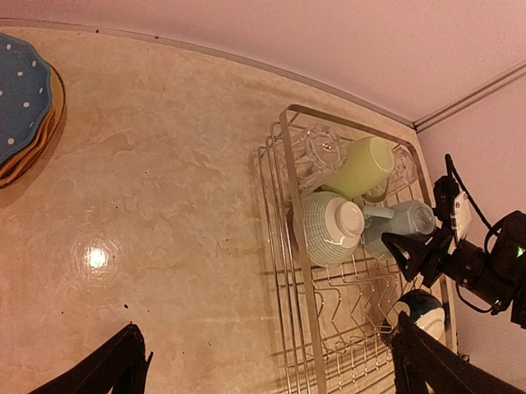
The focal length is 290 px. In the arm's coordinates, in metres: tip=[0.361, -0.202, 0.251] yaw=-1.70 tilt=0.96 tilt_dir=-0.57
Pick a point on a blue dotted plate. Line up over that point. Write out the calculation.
Blue dotted plate: pixel (20, 91)
Where the gripper would land: (152, 315)
Offset right in the image ≈ -0.195 m
Offset up in the image ≈ 0.205 m
Image right, in the arm's axes = (cos(yaw), sin(yaw)) = (cos(-1.70), sin(-1.70)) = (-0.129, -0.992)
Image up, in the arm's axes = (-sin(yaw), cos(yaw)) = (0.992, -0.129)
Move = offset right × image right + offset up × image up = -0.195 × (-0.129, -0.992) + 0.205 × (0.992, -0.129) = (0.229, 0.167) m
Goal = tip + move = (0.361, -0.202) + (0.229, 0.167) = (0.590, -0.035) m
Length of the move = √(0.229² + 0.167²) = 0.283 m
Lined up already (within 0.02 m)? 0.283 ≥ 0.02, so no
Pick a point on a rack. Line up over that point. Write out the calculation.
Rack: pixel (288, 247)
Where the gripper would land: (152, 315)
Offset right in the image ≈ 0.183 m
Offset up in the image ≈ 0.097 m
Image right, in the arm's axes = (cos(yaw), sin(yaw)) = (cos(-1.70), sin(-1.70)) = (-0.129, -0.992)
Image up, in the arm's axes = (-sin(yaw), cos(yaw)) = (0.992, -0.129)
Move = offset right × image right + offset up × image up = 0.183 × (-0.129, -0.992) + 0.097 × (0.992, -0.129) = (0.073, -0.194) m
Goal = tip + move = (0.361, -0.202) + (0.073, -0.194) = (0.434, -0.396) m
Length of the move = √(0.073² + (-0.194)²) = 0.207 m
Lined up already (within 0.02 m)? 0.207 ≥ 0.02, so no
